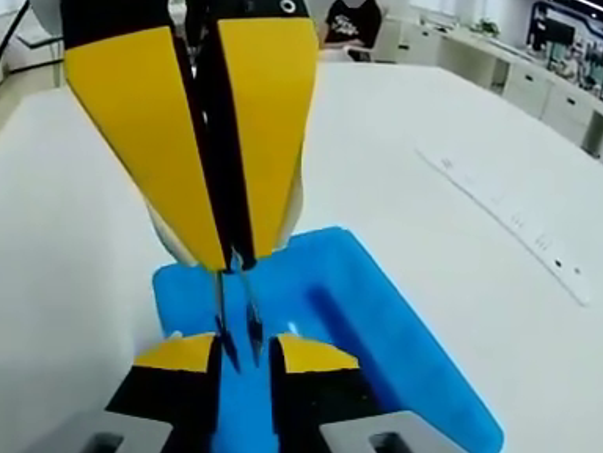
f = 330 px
What distance is there between the container near (372, 329) and the spot at pixel (344, 340)? Give it in centimeters.

About 2.2 centimeters apart.

Tell me the distance from the viewpoint to the spot at pixel (148, 51). Give it in centimeters.

4.6 centimeters.

What's the as-the-crow-flies distance from the spot at pixel (134, 318) to the spot at pixel (148, 51)? Give it in centimeters.

Estimated: 19.0 centimeters.

What depth would a depth sensor at the camera report for the container near (372, 329)? Give it in centimeters.

Depth: 19.1 centimeters.

Looking at this photo, is the spot at pixel (79, 236) farther from the camera than the spot at pixel (399, 351)? True or false?

true

